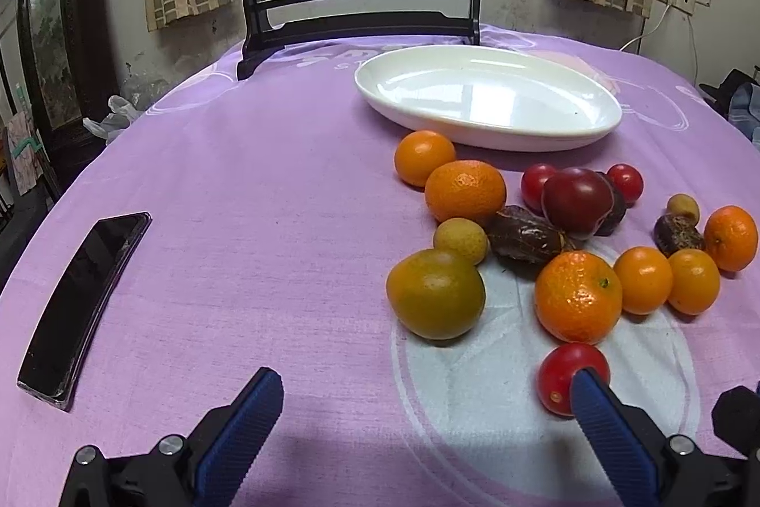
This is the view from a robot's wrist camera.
Tell me whether the round white glossy plate at column 483, row 96 has to head closer to the camera or farther from the camera to reach the yellow-green fruit at column 435, row 292.
=> closer
Is the width of the yellow-green fruit at column 435, row 292 shorter than 2 cm?
=> No
Does the red tomato at column 572, row 357 need to be pushed right or left to be horizontally centred in the photo?
=> left
Taking the yellow-green fruit at column 435, row 292 as the reference point, is the red tomato at column 572, row 357 to the right or to the left in the picture?
=> right
The round white glossy plate at column 483, row 96 is fixed in place. Closer to the camera or farther from it: which way does the red tomato at column 572, row 357 have to go to reach it?
=> farther
